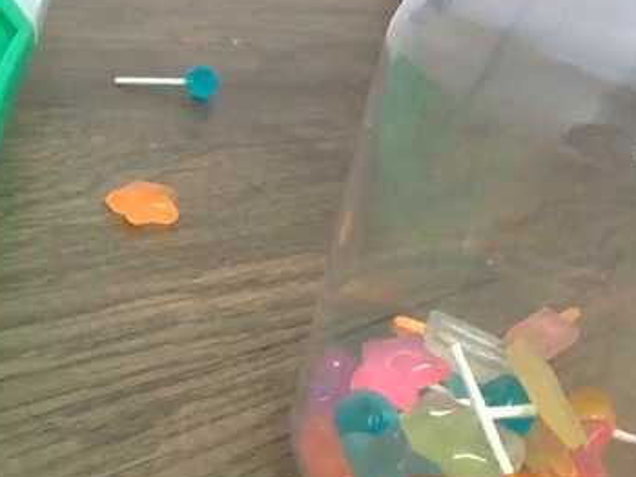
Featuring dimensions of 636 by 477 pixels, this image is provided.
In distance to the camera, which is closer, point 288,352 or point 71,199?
point 288,352

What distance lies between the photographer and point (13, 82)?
220 mm

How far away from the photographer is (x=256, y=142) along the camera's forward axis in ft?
0.977

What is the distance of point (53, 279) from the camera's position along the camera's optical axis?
0.192 meters

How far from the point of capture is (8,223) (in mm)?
209

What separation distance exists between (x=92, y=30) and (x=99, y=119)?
110 millimetres

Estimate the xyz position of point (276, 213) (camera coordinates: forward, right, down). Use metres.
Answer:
(0.248, -0.014, -0.008)

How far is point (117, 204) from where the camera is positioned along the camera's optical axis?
0.743 ft

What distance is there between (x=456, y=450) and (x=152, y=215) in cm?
13.9

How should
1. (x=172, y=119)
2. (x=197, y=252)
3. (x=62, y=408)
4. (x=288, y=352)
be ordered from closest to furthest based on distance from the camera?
(x=62, y=408), (x=288, y=352), (x=197, y=252), (x=172, y=119)

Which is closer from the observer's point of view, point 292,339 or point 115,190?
point 292,339

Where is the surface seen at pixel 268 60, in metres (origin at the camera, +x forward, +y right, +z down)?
(0.395, -0.025, -0.094)

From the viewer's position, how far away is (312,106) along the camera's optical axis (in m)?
0.350

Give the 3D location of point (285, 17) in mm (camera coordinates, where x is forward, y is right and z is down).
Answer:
(487, -20, -144)

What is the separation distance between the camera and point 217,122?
1.005 feet

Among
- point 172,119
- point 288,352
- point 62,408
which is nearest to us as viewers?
point 62,408

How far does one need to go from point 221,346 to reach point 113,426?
0.037 m

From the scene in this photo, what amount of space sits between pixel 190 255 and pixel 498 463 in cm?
12.6

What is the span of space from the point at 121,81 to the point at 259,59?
9.5 centimetres

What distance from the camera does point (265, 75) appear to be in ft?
1.222

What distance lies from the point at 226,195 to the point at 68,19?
0.603 feet

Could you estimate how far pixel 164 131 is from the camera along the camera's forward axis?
287 mm

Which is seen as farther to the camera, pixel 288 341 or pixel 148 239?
pixel 148 239
